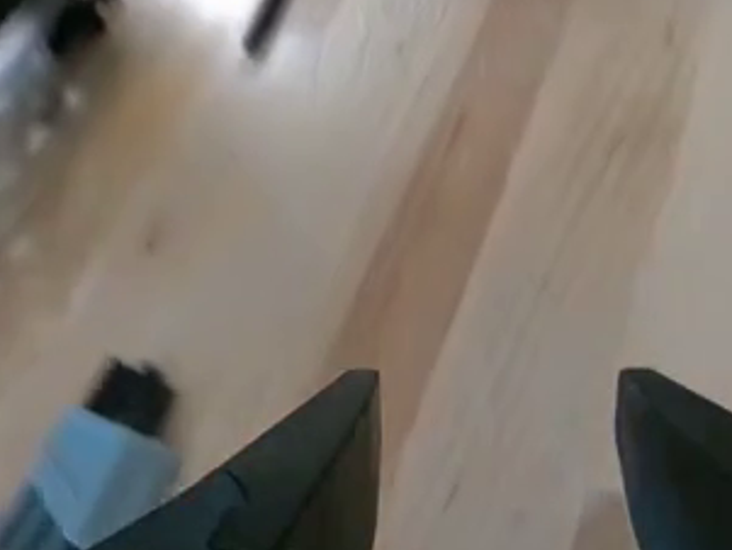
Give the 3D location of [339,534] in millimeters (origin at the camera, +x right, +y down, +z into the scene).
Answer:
(-3, 26, 79)

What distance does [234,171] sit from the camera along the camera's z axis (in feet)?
0.853

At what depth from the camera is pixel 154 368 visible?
225mm

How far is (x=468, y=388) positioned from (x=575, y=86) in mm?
94

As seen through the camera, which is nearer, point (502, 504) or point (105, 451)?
point (502, 504)

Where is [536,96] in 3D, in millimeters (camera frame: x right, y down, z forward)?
(49, -52, 224)

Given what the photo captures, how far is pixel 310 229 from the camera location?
23.4 cm

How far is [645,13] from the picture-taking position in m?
0.222

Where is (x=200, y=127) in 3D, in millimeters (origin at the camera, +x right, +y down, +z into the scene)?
(-57, -51, 280)

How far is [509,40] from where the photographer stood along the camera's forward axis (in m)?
0.240

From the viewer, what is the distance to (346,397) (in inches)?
3.70

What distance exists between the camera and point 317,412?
0.090 metres

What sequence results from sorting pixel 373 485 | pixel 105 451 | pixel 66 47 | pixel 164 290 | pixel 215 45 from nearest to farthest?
pixel 373 485 → pixel 105 451 → pixel 164 290 → pixel 215 45 → pixel 66 47

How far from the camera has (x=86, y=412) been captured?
8.41 inches

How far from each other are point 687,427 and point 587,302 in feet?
0.341

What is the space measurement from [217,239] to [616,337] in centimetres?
12.7

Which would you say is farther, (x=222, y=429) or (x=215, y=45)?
(x=215, y=45)

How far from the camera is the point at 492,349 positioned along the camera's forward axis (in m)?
0.189

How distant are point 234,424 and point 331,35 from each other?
0.141 metres

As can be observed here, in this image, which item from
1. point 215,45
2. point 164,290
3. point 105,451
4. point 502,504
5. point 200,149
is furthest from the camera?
point 215,45

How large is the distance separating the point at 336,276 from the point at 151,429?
0.064m
